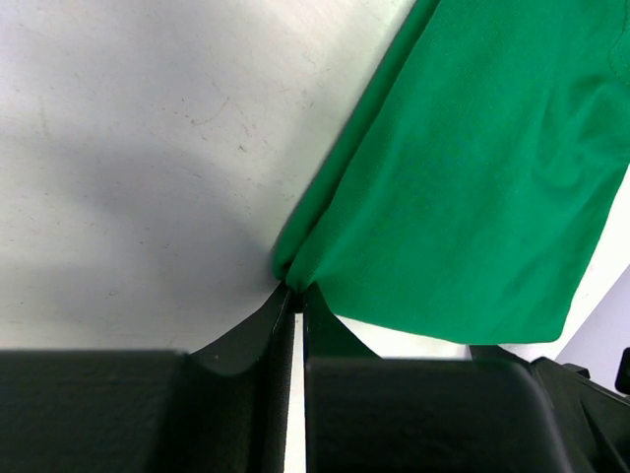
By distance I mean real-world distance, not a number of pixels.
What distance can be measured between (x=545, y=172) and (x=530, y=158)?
0.032 m

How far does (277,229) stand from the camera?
5.13 inches

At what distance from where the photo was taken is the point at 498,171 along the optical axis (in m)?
0.184

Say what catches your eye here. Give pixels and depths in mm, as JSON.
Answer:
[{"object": "green cloth", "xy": [462, 177], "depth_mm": 171}]

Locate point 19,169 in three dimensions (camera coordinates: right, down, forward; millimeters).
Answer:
(-62, -15, 81)

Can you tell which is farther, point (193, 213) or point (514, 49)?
point (514, 49)

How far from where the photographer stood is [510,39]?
0.143m

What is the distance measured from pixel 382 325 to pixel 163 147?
138mm

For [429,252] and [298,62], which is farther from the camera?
[429,252]

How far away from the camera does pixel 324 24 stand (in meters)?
0.103

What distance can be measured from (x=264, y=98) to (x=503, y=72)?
10.3 cm

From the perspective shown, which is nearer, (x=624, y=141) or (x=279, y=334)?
(x=279, y=334)

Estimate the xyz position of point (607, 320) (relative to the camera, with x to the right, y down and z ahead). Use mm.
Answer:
(459, 127, 594)

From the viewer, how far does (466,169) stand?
17.0cm

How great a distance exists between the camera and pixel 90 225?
0.310ft

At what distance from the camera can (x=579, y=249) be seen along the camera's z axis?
294 mm

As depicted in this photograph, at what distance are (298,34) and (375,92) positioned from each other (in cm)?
3.3

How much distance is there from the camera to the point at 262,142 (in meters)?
0.111
